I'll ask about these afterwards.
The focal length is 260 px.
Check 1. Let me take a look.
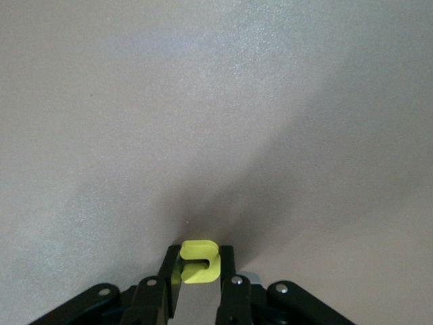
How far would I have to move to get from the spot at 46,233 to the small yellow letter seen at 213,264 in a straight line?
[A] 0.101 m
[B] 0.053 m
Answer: [A] 0.101 m
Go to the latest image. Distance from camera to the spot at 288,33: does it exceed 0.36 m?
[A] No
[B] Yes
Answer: [A] No
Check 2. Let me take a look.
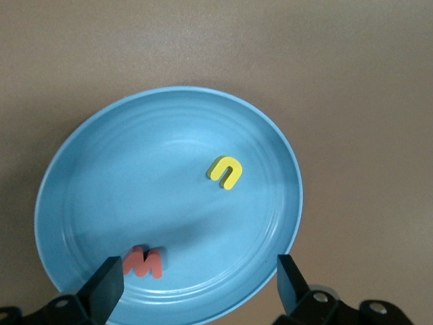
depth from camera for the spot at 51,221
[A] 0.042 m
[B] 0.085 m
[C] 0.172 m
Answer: [C] 0.172 m
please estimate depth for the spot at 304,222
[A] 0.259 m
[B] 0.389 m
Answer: [A] 0.259 m
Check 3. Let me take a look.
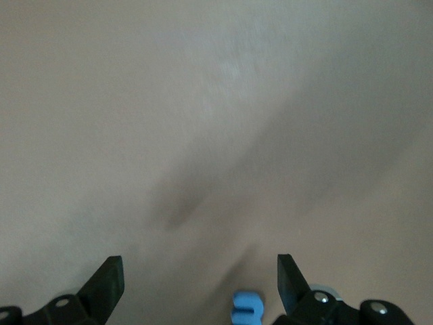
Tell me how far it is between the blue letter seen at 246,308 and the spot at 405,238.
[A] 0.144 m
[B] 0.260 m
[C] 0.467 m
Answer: [A] 0.144 m
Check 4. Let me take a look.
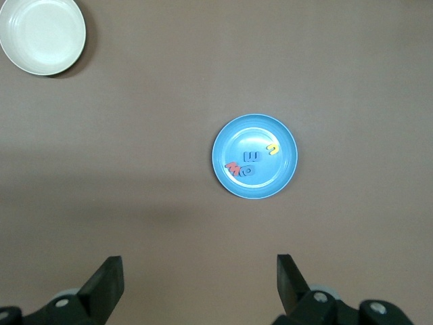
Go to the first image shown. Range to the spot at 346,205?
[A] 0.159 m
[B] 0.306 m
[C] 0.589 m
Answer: [A] 0.159 m
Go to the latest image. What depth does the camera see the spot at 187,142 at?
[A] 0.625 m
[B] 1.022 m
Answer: [A] 0.625 m
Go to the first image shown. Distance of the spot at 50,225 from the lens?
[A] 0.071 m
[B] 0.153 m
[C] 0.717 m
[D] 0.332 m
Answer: [B] 0.153 m
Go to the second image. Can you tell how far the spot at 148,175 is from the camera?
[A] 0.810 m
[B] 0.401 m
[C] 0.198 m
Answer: [C] 0.198 m
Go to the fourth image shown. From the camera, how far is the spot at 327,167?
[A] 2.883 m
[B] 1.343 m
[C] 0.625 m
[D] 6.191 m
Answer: [C] 0.625 m
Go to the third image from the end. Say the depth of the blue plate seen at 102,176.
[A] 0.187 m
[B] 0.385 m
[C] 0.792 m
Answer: [A] 0.187 m
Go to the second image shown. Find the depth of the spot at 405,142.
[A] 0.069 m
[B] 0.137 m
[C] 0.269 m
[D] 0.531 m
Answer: [C] 0.269 m
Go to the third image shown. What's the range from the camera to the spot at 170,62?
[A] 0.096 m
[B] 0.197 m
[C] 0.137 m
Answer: [B] 0.197 m
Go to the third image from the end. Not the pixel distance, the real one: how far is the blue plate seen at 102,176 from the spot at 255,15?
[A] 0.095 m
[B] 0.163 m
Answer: [B] 0.163 m
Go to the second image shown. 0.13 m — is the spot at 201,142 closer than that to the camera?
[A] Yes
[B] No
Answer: [B] No
